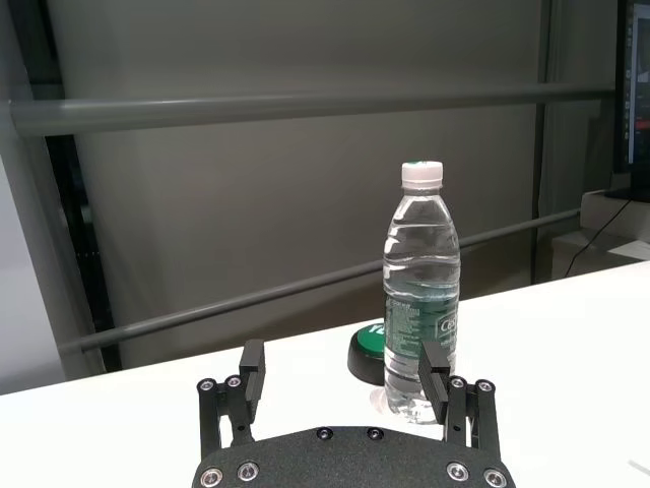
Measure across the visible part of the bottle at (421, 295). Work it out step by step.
Actual size ≈ 22.2 cm
Opposite edges: (421, 162), (421, 422)
Size in the image = 422 − 162 = 260 px
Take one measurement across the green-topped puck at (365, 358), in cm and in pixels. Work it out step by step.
Actual size ≈ 6.3 cm
Opposite edges: (365, 381), (366, 325)
Size in the image = √((366 − 365)² + (381 − 325)²) = 56 px
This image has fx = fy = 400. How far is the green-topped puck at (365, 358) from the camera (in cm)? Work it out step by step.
Distance from the camera = focal length × actual size ÷ size in the image = 400 × 6.3 ÷ 56 = 45.0 cm
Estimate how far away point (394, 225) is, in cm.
32.3
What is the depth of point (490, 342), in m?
0.474
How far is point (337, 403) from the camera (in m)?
0.386
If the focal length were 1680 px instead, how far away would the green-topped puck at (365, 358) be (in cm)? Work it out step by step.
Distance from the camera = focal length × actual size ÷ size in the image = 1680 × 6.3 ÷ 56 = 189.0 cm
